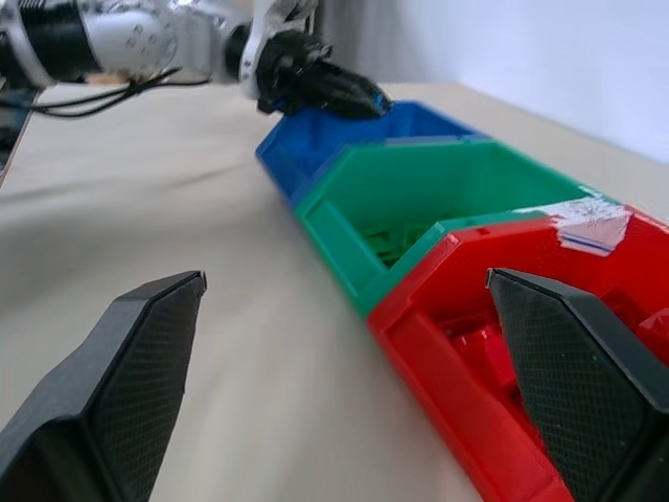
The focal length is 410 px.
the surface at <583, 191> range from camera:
10.7 in
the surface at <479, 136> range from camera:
13.9 in
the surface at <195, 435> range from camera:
7.3 in
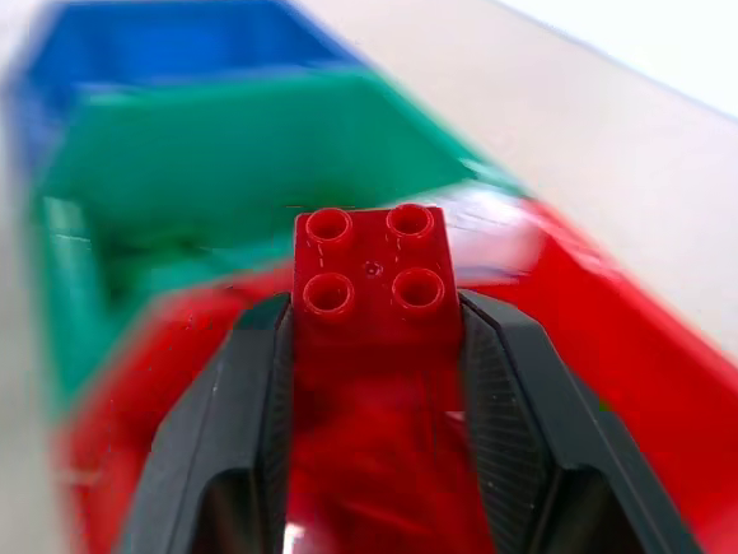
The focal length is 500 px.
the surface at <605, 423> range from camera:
2.5 in
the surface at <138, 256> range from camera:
9.4 in
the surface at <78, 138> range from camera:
7.8 in
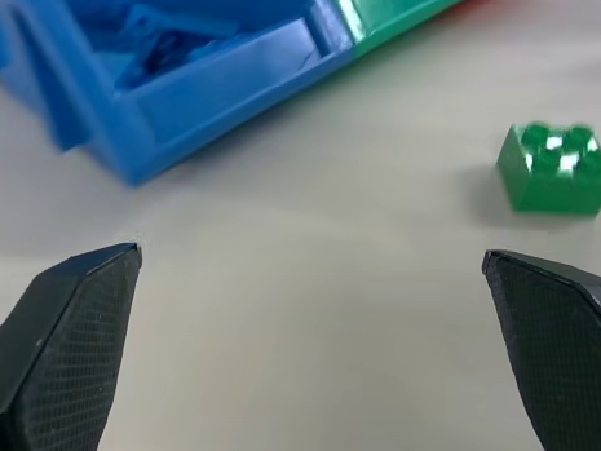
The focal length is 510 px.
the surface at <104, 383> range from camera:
3.1 in
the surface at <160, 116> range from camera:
6.9 in
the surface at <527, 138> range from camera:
8.0 in
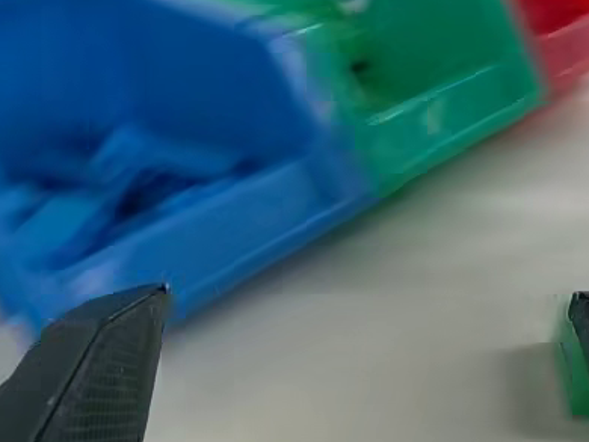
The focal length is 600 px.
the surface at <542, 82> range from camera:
10.9 in
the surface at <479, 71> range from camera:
10.3 in
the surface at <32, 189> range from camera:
10.0 in
